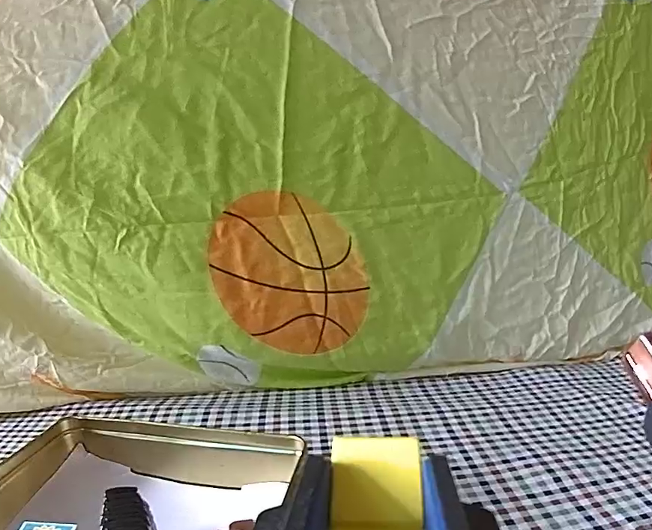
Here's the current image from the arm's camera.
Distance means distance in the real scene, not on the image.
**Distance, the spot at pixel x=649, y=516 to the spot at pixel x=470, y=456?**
I get 15.1 centimeters.

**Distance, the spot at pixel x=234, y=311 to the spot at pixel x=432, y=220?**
I get 21.6 centimeters.

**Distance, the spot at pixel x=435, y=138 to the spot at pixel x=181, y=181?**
I get 25.2 centimeters.

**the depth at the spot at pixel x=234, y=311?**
Approximately 42.9 centimeters.

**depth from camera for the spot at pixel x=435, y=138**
Approximately 45.1 centimeters.

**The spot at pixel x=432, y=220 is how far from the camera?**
About 45.8 centimeters.

